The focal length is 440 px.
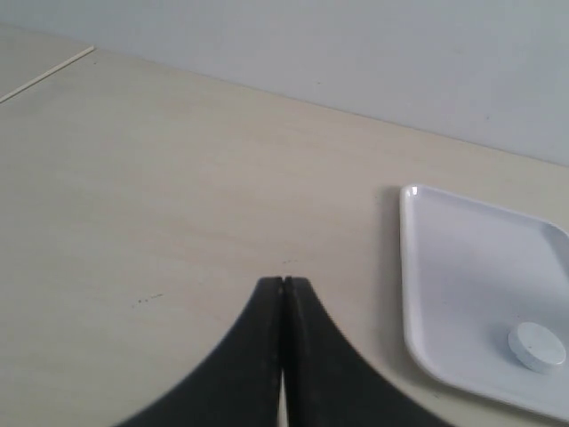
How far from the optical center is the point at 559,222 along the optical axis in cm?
53.0

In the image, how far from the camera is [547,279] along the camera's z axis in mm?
439

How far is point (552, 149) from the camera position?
667 mm

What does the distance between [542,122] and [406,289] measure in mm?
420

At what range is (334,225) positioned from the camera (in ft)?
1.464

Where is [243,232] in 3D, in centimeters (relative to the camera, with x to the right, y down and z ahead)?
(-3.7, 3.7, 41.2)

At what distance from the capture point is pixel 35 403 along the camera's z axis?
0.259m

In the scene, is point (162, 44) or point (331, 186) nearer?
point (331, 186)

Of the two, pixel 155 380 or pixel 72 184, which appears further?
pixel 72 184

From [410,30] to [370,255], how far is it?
35.2cm

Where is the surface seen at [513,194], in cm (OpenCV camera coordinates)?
(29.5, 0.1, 56.6)

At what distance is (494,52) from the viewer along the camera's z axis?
0.605m

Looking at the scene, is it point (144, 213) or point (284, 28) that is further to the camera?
point (284, 28)

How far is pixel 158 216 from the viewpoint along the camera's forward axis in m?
0.408

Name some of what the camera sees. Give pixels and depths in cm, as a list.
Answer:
- bottle cap [535,345]: 35.3 cm
- tray [444,268]: 42.5 cm

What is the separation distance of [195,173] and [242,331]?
404mm

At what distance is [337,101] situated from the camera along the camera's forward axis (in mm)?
682

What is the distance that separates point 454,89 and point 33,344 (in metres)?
0.599
